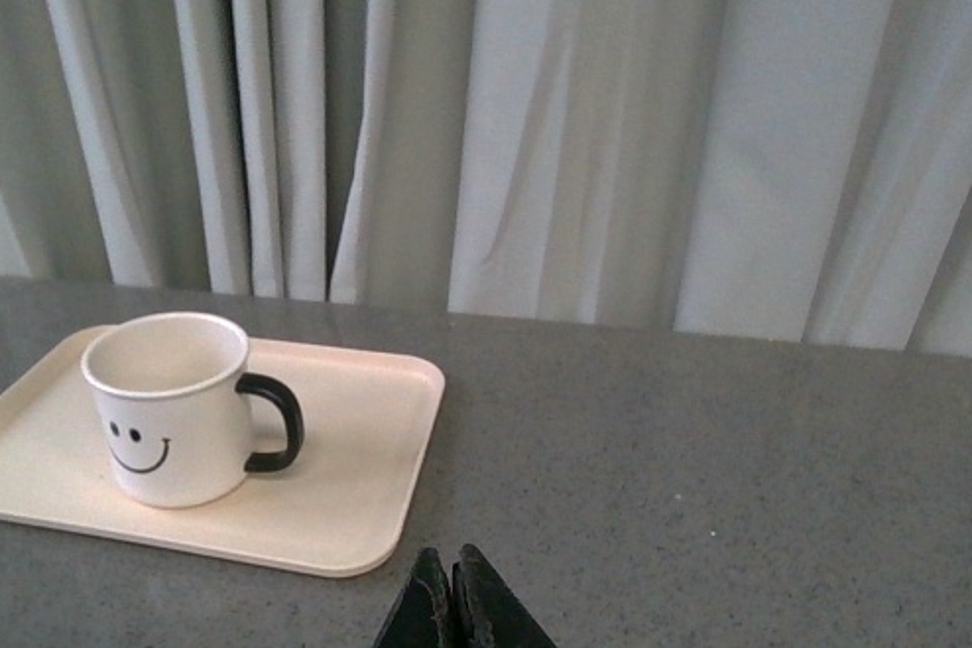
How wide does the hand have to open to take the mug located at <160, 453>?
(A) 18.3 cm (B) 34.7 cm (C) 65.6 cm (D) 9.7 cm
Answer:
(D)
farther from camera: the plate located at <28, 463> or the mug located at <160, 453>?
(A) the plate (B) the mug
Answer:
(A)
